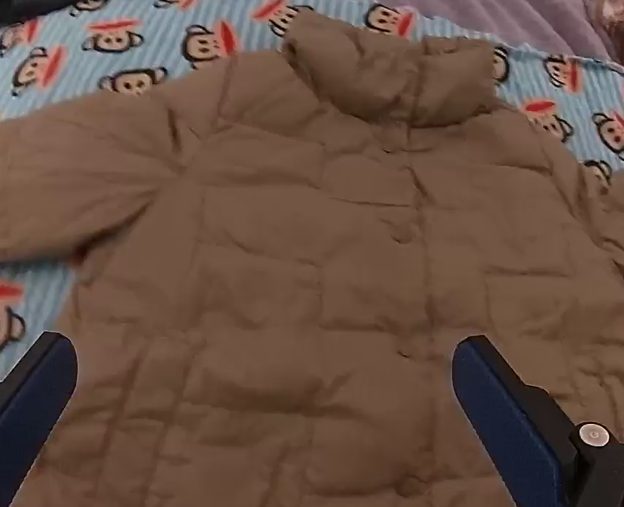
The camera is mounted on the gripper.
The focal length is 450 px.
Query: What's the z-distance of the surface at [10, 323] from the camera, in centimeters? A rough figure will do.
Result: The depth of the surface at [10, 323] is 32 cm.
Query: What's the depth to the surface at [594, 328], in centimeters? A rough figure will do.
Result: The camera is separated from the surface at [594, 328] by 36 cm.
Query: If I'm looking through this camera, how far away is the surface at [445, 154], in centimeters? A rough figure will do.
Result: The z-distance from the camera to the surface at [445, 154] is 44 cm.
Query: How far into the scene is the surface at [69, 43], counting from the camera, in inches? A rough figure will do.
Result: The z-distance from the camera to the surface at [69, 43] is 18 in.
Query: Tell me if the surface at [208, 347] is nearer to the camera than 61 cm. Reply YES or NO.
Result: YES.
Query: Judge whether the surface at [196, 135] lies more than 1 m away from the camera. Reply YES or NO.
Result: NO.
